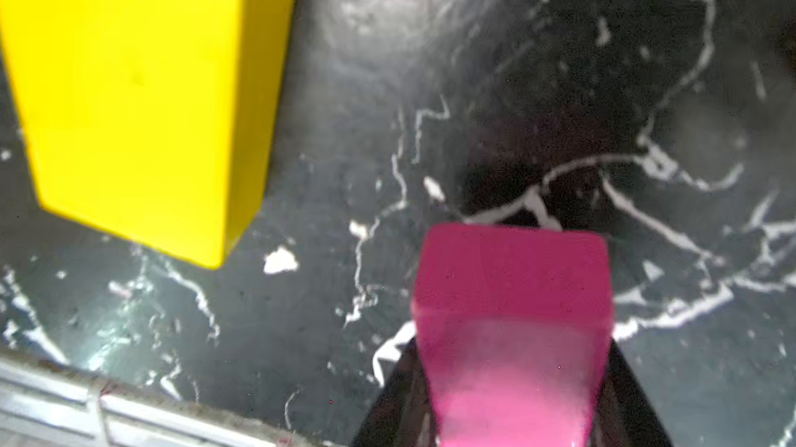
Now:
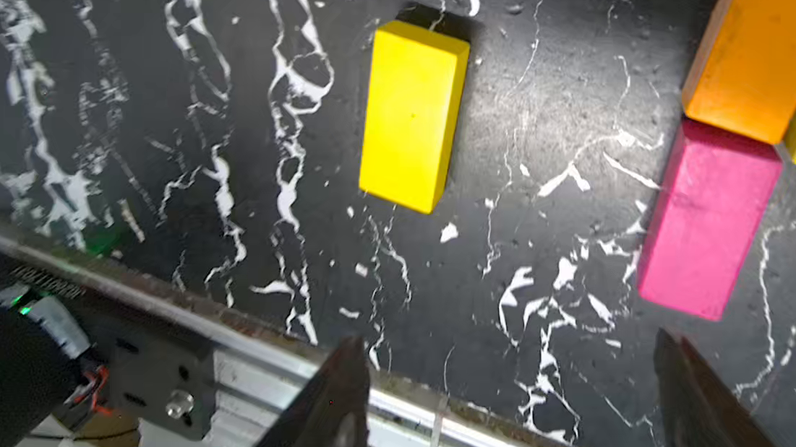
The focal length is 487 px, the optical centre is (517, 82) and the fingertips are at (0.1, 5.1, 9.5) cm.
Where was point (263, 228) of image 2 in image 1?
out of view
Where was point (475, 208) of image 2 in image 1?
[329, 236]
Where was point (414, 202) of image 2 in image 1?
[189, 253]
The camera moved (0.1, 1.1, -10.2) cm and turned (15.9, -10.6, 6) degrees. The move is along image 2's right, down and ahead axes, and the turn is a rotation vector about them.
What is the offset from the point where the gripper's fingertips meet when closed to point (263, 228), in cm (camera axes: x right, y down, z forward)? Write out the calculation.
In image 1: out of view, so can't triangulate
Depth ≈ 22.3 cm
Right of the camera ≈ -11.6 cm
Down from the camera ≈ 6.3 cm
From the fingertips = (right, down, depth) - fingertips = (-11.6, 6.3, 22.3) - (0.1, 5.1, 9.5) = (-11.7, 1.2, 12.8) cm
If I closed now, would that point be between the fingertips? no
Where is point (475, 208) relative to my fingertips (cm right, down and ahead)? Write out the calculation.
In image 1: (329, 236)
Lens distortion: small
Without the rotation = (329, 236) rotated by (-15.9, 10.6, -6) degrees = (434, 407)
Disparity in y = 407 - 208 = 199 px
Pixels from centre = 407 - 82 = 325 px
Depth = (focal length × move down - pixels from centre × move ahead) / disparity = (487 × 1.1 - 325 × (-10.2)) / 199 = (535.7 - (-3315)) / 199 = 3850.7 / 199 = 19.4 cm
Right of the camera ≈ -1.7 cm
Down from the camera ≈ 4.7 cm
From the fingertips = (right, down, depth) - fingertips = (-1.7, 4.7, 19.4) - (0.1, 5.1, 9.5) = (-1.8, -0.4, 9.9) cm
If I closed now, would that point be between the fingertips? no
